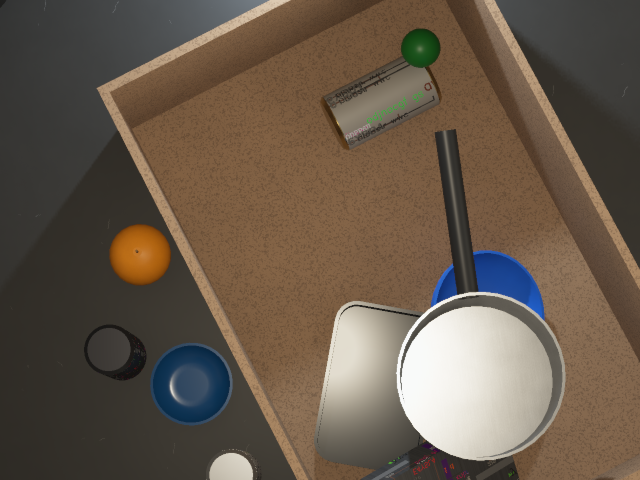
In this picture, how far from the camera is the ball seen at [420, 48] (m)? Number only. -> 2.12
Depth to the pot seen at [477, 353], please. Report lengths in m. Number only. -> 2.08
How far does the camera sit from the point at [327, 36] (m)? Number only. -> 2.23
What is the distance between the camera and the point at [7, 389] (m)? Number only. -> 2.19
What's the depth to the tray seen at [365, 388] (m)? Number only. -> 2.18
